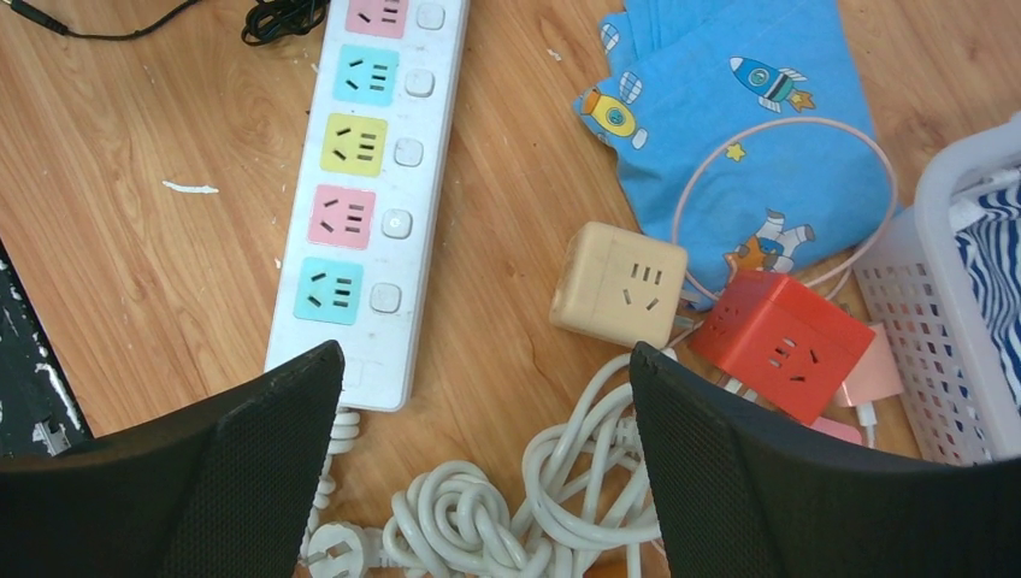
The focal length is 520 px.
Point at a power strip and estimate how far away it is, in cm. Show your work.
Location: (381, 114)
Opposite edges: (297, 186), (437, 208)
Size in the image = √((437 − 297)² + (208 − 186)²) = 142 px
True size ≈ 7.9 cm
Distance = focal length × true size ÷ size in the image = 520 × 7.9 ÷ 142 = 28.9 cm
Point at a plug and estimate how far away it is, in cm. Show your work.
Location: (621, 277)
Opposite edges: (564, 270), (677, 303)
Size in the image = √((677 − 564)² + (303 − 270)²) = 118 px
True size ≈ 6.1 cm
Distance = focal length × true size ÷ size in the image = 520 × 6.1 ÷ 118 = 26.9 cm
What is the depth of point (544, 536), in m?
0.27
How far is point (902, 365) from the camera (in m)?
0.30
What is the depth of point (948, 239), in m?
0.23
